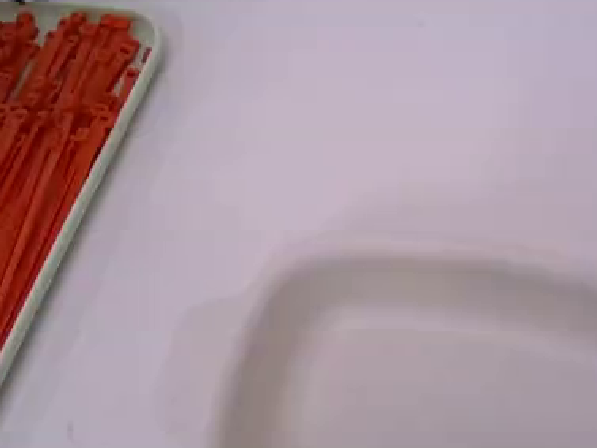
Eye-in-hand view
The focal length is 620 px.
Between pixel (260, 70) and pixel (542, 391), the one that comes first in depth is pixel (542, 391).
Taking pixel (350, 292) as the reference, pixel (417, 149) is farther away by 4.9 centimeters.
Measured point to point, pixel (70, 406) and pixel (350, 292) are 14.6 centimeters apart.
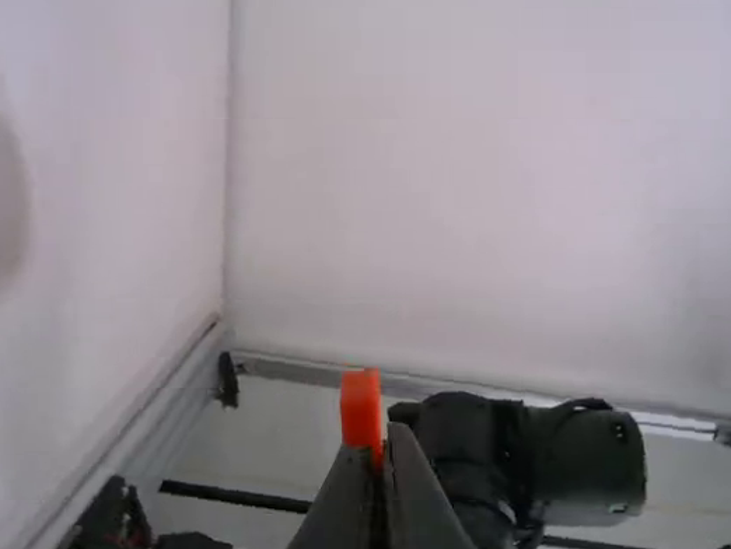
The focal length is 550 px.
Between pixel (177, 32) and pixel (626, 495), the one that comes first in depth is pixel (626, 495).
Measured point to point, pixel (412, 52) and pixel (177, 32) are 35.9 centimeters apart.
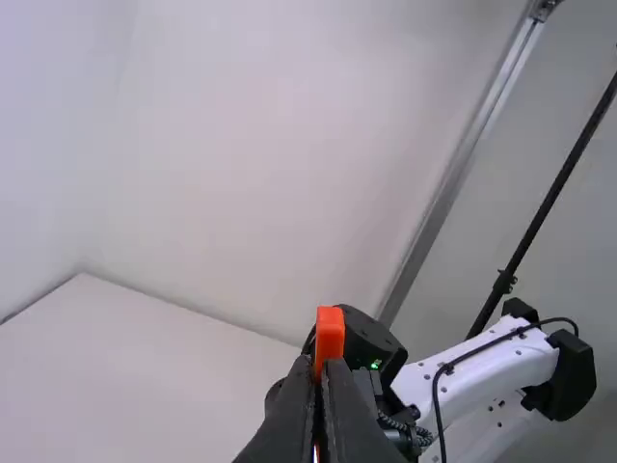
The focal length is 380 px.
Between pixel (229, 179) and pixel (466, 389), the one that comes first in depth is pixel (466, 389).
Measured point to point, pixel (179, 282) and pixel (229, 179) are 30.7 centimeters apart.
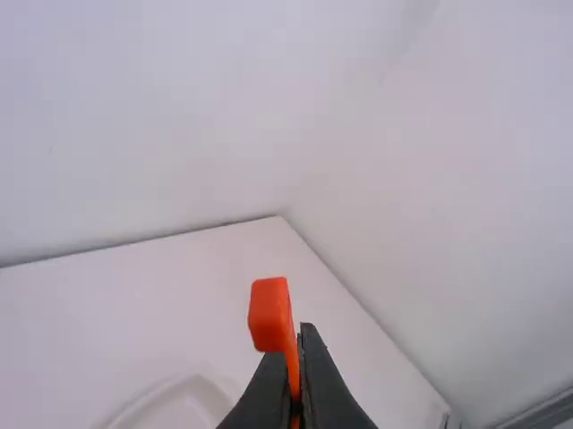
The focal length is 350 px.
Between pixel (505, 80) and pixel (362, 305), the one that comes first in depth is pixel (505, 80).
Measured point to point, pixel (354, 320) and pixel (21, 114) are 78.3 centimeters apart.
